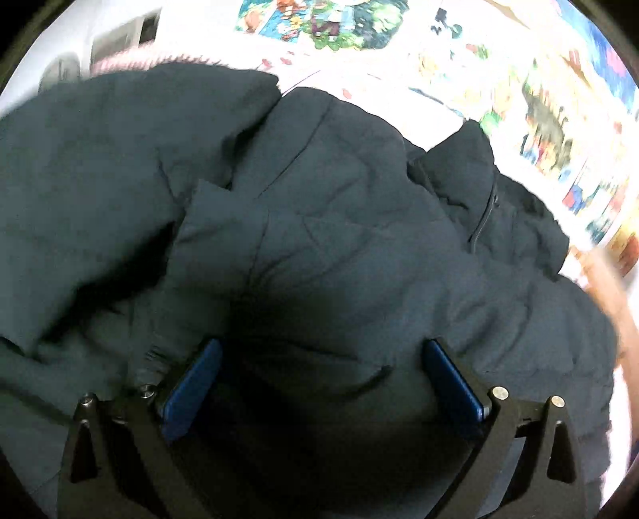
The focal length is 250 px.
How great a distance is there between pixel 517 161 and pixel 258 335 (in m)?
0.717

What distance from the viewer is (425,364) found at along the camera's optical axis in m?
0.101

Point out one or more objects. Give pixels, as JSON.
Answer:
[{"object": "zipper", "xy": [485, 215]}]

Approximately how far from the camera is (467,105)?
0.428 m

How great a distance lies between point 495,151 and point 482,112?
10.9cm

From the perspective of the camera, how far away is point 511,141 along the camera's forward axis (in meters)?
0.428

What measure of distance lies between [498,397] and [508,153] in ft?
2.200

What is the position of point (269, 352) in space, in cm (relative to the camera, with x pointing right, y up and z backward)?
(-2.1, -3.4, -9.6)

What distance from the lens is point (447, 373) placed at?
0.083 metres

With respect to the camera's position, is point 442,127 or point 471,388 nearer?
point 471,388

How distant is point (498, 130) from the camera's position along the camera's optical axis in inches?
16.86

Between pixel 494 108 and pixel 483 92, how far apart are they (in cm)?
4.8

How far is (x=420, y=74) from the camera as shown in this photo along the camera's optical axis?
1.396ft

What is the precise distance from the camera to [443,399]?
0.083 m

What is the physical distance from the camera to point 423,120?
505mm

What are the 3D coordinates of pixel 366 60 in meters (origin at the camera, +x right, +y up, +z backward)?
(0.113, 0.524, -0.448)
